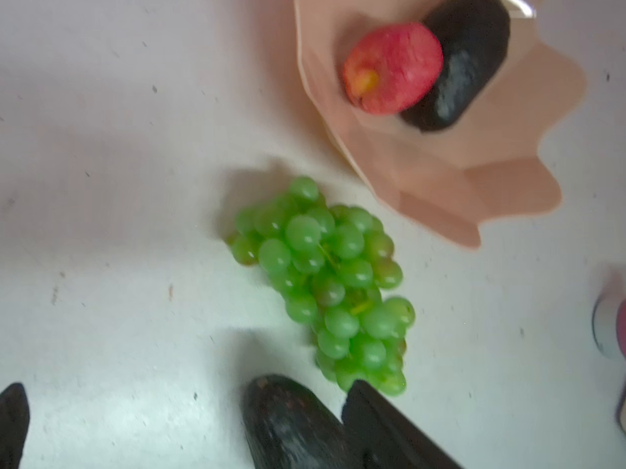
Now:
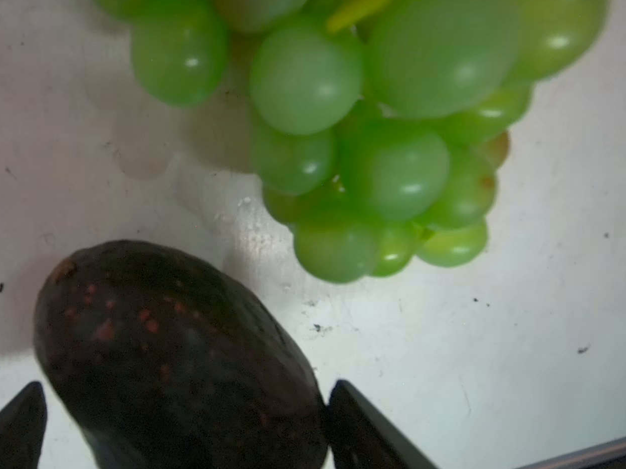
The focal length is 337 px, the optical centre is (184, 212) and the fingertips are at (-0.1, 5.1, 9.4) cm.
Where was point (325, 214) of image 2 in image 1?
[347, 366]
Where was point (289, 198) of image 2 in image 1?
[333, 359]
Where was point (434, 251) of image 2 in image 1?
[387, 387]
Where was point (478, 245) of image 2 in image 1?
[402, 386]
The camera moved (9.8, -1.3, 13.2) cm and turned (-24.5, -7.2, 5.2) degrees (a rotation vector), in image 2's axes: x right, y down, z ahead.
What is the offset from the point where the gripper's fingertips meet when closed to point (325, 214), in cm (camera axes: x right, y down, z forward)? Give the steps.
Same point in image 1: (347, 366)
Lens distortion: small
Without the rotation = (347, 366) rotated by (24.5, 7.2, -5.2) degrees = (393, 201)
Parallax in x = 393 - 325 = 68 px
Pixels from centre = 393 - 184 = 209 px
Depth = (focal length * move right - pixels from centre * move ahead) / parallax = (337 * 9.8 - 209 * 13.2) / 68 = (3302.6 - 2758.8) / 68 = 543.8 / 68 = 8.0 cm
Right of the camera = (x - centre x) * depth / focal length = (325 - 184) * 8.0 / 337 = 3.3 cm
Down from the camera = (y - centre y) * depth / focal length = (214 - 212) * 8.0 / 337 = 0.0 cm
From the fingertips = (right, down, depth) - fingertips = (3.3, 0.0, 8.0) - (-0.1, 5.1, 9.4) = (3.4, -5.1, -1.4) cm
If I closed now, would that point be between the fingertips? no
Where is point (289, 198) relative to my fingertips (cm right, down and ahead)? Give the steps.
Same point in image 1: (333, 359)
Lens distortion: small
Without the rotation = (333, 359) rotated by (24.5, 7.2, -5.2) degrees = (379, 195)
Parallax in x = 379 - 289 = 90 px
Pixels from centre = 379 - 184 = 195 px
Depth = (focal length * move right - pixels from centre * move ahead) / parallax = (337 * 9.8 - 195 * 13.2) / 90 = (3302.6 - 2574) / 90 = 728.6 / 90 = 8.1 cm
Right of the camera = (x - centre x) * depth / focal length = (289 - 184) * 8.1 / 337 = 2.5 cm
Down from the camera = (y - centre y) * depth / focal length = (198 - 212) * 8.1 / 337 = -0.3 cm
From the fingertips = (right, down, depth) - fingertips = (2.5, -0.3, 8.1) - (-0.1, 5.1, 9.4) = (2.6, -5.4, -1.3) cm
If I closed now, would that point be between the fingertips? no
